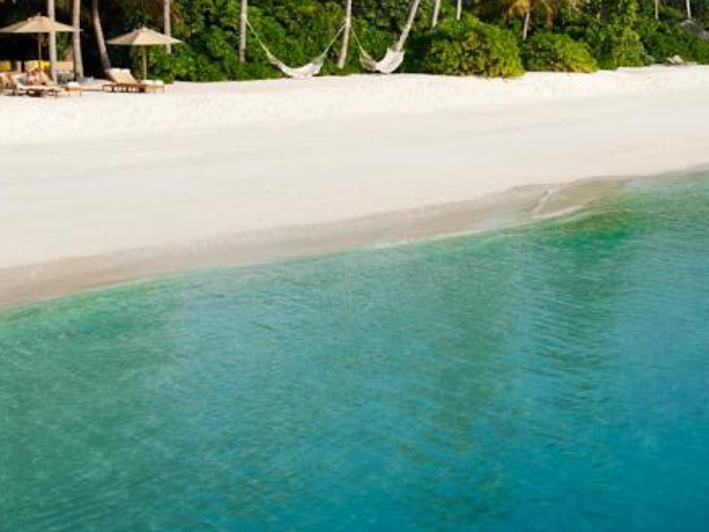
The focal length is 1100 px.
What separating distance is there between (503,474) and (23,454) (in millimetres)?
3262

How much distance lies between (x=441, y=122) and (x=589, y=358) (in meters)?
18.0

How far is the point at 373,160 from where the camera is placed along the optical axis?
66.2 ft

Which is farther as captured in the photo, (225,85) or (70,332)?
(225,85)

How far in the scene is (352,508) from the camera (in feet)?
22.6

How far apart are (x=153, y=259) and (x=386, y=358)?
419cm

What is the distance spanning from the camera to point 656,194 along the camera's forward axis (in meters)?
18.9

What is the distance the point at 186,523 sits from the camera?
672cm

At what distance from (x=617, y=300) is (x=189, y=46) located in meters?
27.5

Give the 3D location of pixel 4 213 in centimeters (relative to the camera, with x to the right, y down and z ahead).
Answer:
(-445, -69, 1449)

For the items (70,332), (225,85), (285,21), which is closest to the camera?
(70,332)

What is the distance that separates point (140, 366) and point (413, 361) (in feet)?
7.64

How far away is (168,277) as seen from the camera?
12.4 metres

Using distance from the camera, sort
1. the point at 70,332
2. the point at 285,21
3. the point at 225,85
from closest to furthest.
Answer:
the point at 70,332
the point at 225,85
the point at 285,21

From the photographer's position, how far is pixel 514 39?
135ft

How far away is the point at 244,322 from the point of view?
1084 cm

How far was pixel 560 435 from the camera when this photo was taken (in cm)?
805

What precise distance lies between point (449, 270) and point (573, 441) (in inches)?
208

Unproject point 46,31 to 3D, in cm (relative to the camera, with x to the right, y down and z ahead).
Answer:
(-881, -680, 3220)

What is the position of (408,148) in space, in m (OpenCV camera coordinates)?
(1.13, -2.36, 21.86)

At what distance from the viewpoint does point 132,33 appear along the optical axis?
35.0 meters
